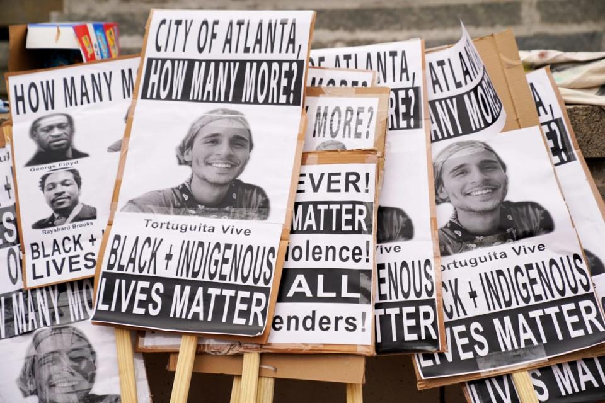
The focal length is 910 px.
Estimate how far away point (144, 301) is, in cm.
166.1
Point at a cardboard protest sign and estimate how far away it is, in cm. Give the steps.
Location: (212, 179)
Opposite edges: (174, 330), (242, 12)
Size in pixels = √((242 - 174)² + (330 - 12)²) = 325 px
Actual size ≈ 61.2 cm
Depth = focal length · actual size / size in pixels = 910 · 61.2 / 325 = 171.4 cm
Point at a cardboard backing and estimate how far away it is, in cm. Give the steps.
Location: (285, 367)
Opposite edges: (168, 361), (365, 369)
Size in pixels = √((365 - 168)² + (369 - 361)²) = 197 px
Actual size ≈ 35.3 cm
Depth = focal length · actual size / size in pixels = 910 · 35.3 / 197 = 163.1 cm
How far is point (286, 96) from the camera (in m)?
1.724
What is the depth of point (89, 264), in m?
1.736
